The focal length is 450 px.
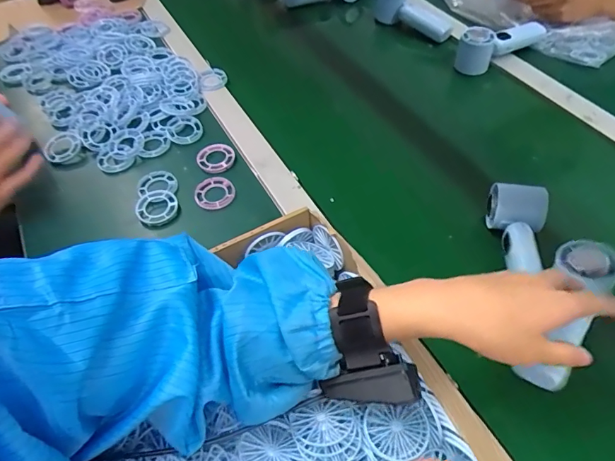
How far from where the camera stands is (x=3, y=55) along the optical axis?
2.479 ft

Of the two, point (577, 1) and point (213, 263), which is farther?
point (577, 1)

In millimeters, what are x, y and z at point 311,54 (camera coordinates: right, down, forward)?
(9, -395, 1011)

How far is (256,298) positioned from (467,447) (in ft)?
0.644

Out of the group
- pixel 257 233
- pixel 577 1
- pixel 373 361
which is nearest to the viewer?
pixel 373 361

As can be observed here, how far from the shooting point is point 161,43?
0.767m

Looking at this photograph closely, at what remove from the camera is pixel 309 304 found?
0.322 metres

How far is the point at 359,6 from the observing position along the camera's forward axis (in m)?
0.904

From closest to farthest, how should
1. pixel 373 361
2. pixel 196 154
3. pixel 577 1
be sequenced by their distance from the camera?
pixel 373 361 → pixel 196 154 → pixel 577 1

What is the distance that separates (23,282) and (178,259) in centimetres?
9.9

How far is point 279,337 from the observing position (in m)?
0.316

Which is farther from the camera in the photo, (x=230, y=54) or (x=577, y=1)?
(x=230, y=54)

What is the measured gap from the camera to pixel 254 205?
56.9 centimetres

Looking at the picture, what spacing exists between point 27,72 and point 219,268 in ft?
1.910

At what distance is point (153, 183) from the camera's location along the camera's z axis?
23.06 inches

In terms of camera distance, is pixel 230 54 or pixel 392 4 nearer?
pixel 392 4

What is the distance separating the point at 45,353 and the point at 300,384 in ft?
0.594

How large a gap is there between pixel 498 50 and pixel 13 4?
2.899 feet

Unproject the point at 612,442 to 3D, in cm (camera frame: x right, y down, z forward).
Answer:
(32.2, 22.3, 47.4)

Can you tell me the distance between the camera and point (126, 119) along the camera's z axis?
654 mm

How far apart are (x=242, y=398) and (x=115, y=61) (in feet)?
2.087

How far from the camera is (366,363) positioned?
32.9 cm

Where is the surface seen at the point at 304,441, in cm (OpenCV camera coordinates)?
(-0.2, 16.1, 34.2)
